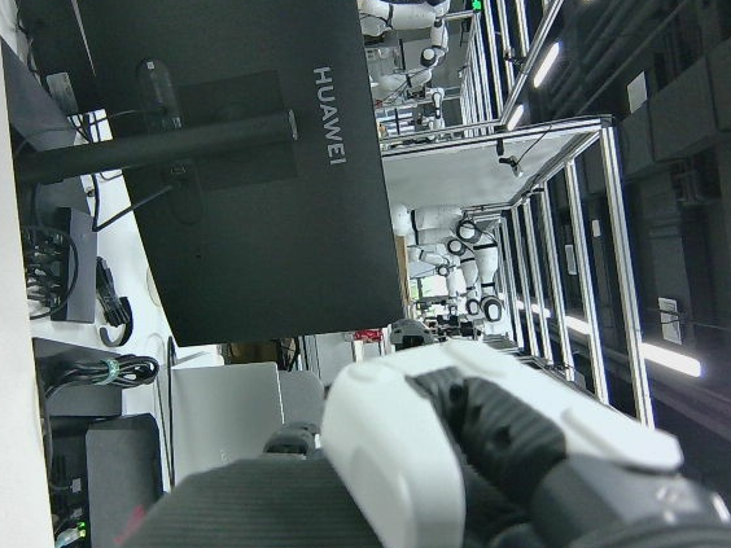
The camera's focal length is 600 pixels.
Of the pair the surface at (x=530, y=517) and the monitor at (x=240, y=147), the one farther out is the monitor at (x=240, y=147).
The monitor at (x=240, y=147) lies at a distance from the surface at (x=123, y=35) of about 19.5 centimeters.
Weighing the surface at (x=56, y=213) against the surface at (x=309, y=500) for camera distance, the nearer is the surface at (x=309, y=500).
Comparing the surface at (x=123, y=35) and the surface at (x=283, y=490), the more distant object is the surface at (x=123, y=35).
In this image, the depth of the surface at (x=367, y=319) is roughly 74.2 centimeters.
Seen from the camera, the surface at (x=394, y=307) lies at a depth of 73.5 centimeters.
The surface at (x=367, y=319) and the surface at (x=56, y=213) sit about 39.6 centimeters from each other.
